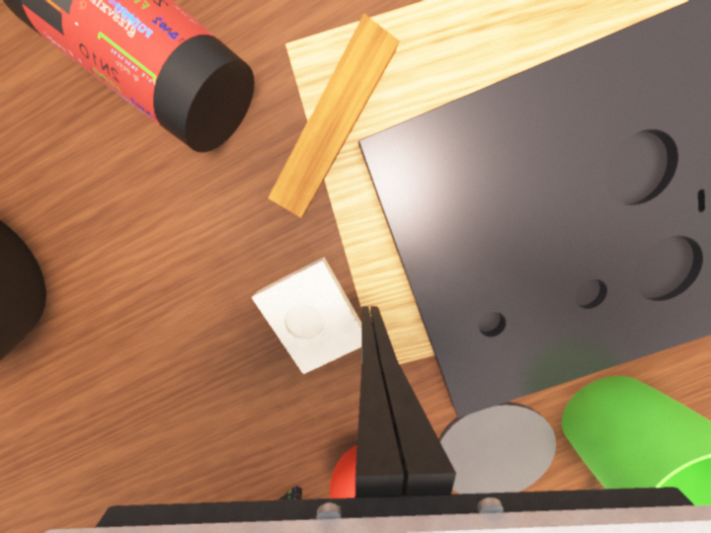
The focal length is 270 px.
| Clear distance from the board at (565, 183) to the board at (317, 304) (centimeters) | 3.9 cm |
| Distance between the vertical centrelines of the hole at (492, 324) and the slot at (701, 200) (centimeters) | 14.1 cm |
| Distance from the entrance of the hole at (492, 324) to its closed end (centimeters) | 0.8 cm |
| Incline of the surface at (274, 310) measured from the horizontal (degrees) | 0 deg |
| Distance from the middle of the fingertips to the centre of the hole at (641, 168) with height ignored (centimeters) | 17.5 cm |
